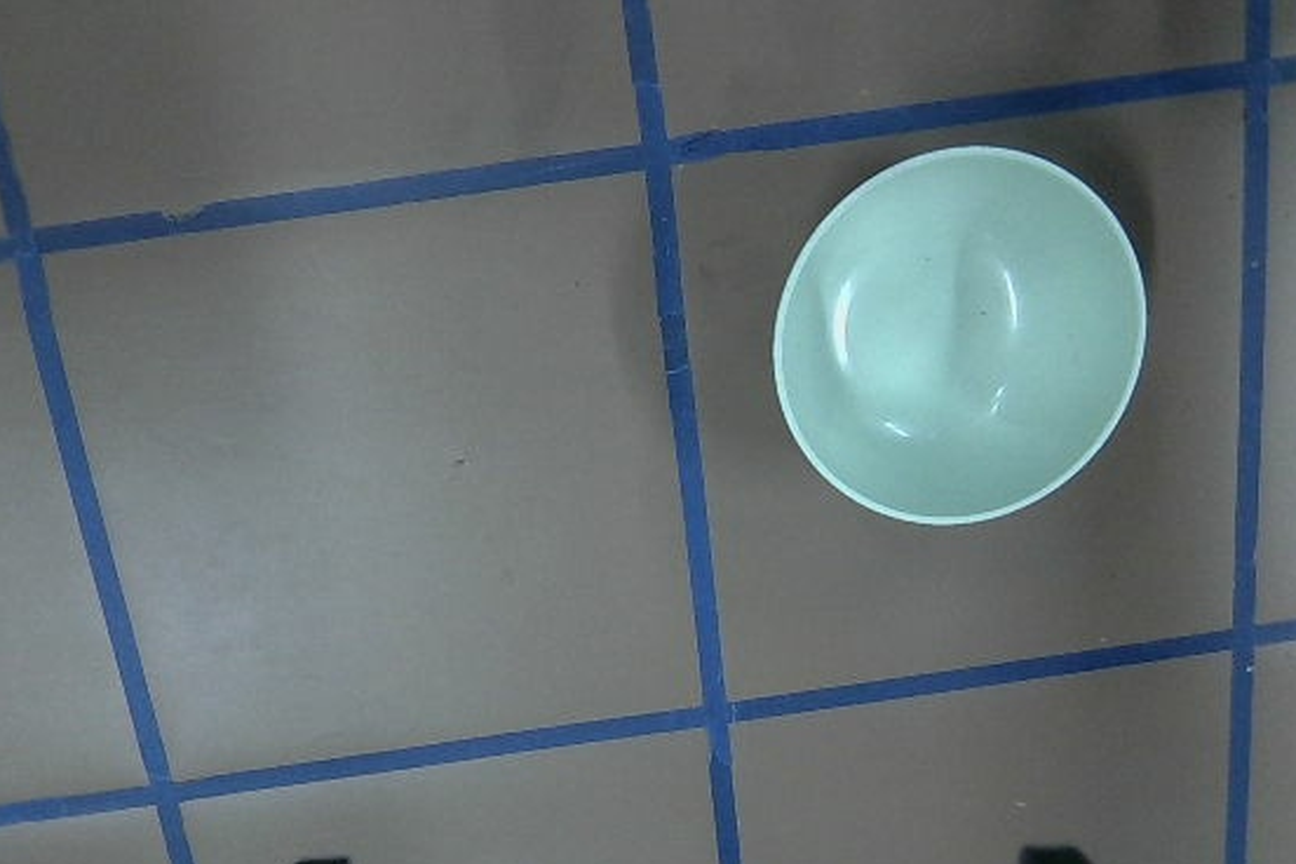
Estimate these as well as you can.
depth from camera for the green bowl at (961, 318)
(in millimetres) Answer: About 438 mm.
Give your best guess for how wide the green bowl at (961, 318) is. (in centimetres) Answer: Close to 13.5 cm.
